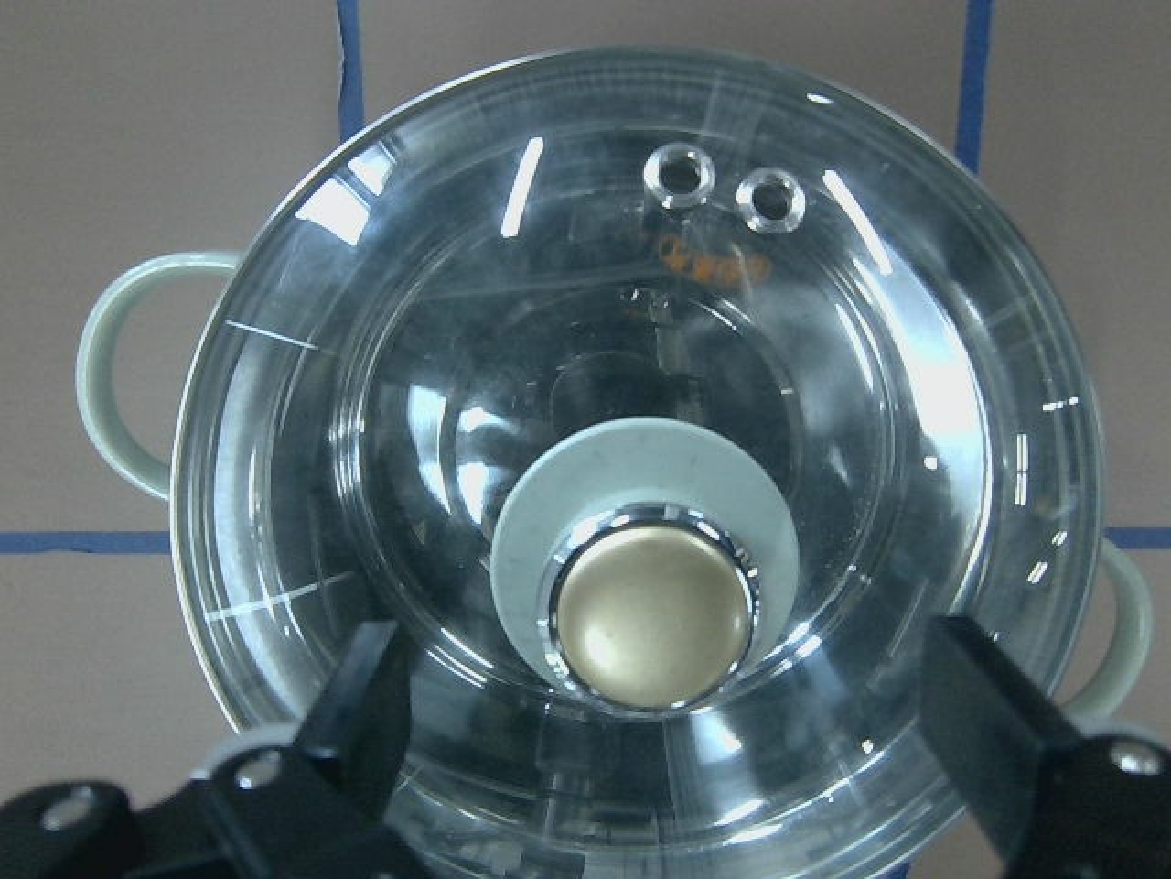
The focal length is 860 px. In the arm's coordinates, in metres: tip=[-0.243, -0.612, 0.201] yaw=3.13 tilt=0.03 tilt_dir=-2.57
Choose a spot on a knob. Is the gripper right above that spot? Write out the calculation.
Knob: at (655, 612)
Going straight down, the gripper lands at: (661, 640)
Gap right in the picture ≈ -0.001 m
Gap up in the picture ≈ 0.005 m
Picture right, in the arm's axes = (cos(yaw), sin(yaw)) = (cos(3.13), sin(3.13)) = (-1.000, 0.012)
Picture up, in the arm's axes = (-sin(yaw), cos(yaw)) = (-0.012, -1.000)
Move = gap right * picture right + gap up * picture up = -0.001 * (-1.000, 0.012) + 0.005 * (-0.012, -1.000) = (0.001, -0.005) m
New position = tip + move = (-0.243, -0.612) + (0.001, -0.005) = (-0.242, -0.617) m
Distance to move = sqrt(0.001^2 + (-0.005)^2) = 0.005 m
Lined up (within 0.02 m)? 0.005 < 0.02, so yes
